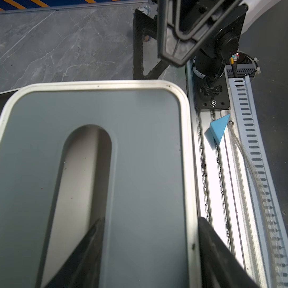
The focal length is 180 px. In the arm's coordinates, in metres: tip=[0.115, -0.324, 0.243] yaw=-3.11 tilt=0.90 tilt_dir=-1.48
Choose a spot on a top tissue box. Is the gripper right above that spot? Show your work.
Top tissue box: pixel (145, 140)
Spot straight below the gripper: (152, 227)
Error right in the image ≈ -0.003 m
Error up in the image ≈ 0.043 m
Image right, in the arm's axes = (cos(yaw), sin(yaw)) = (cos(-3.11), sin(-3.11)) = (-1.000, -0.032)
Image up, in the arm's axes = (-sin(yaw), cos(yaw)) = (0.032, -1.000)
Move = error right * image right + error up * image up = -0.003 * (-1.000, -0.032) + 0.043 * (0.032, -1.000) = (0.004, -0.043) m
New position = tip + move = (0.115, -0.324) + (0.004, -0.043) = (0.119, -0.367) m
Length of the move = sqrt(0.004^2 + (-0.043)^2) = 0.043 m
Lined up (within 0.02 m)? 0.043 >= 0.02, so no
